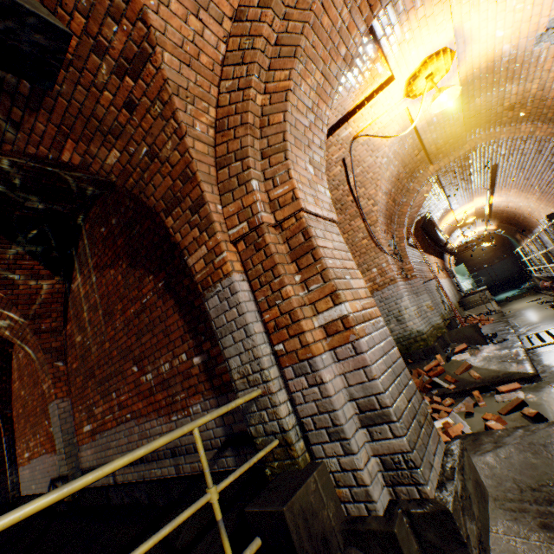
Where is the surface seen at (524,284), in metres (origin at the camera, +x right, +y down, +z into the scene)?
(17.45, 0.52, 19.56)

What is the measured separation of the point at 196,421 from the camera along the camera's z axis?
66.1 inches

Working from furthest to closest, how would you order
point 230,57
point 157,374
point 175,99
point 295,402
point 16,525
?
point 16,525 > point 157,374 > point 230,57 > point 175,99 > point 295,402

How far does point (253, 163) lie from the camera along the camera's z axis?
236cm

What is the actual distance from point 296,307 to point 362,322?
0.52 meters

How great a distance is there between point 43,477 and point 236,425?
665 centimetres

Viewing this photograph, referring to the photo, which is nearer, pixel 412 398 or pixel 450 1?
pixel 412 398

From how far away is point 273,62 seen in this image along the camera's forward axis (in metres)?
2.35

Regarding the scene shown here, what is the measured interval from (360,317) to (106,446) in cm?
450

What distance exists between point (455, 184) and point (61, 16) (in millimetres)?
10470

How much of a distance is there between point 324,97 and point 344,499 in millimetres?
3310

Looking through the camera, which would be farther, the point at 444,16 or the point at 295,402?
the point at 444,16

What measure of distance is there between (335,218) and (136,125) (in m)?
2.01

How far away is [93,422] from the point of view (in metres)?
4.53

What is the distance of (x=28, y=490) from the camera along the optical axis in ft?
22.3

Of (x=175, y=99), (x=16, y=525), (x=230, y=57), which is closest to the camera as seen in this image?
(x=175, y=99)

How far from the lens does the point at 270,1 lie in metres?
2.21

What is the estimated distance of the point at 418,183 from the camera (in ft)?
24.6

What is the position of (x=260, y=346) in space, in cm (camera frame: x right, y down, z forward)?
(-13, 55, 219)

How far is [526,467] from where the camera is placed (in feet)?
7.43

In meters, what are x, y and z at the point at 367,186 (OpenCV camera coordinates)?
(2.01, -2.01, 6.16)

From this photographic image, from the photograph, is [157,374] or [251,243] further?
[157,374]

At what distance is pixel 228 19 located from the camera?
245cm
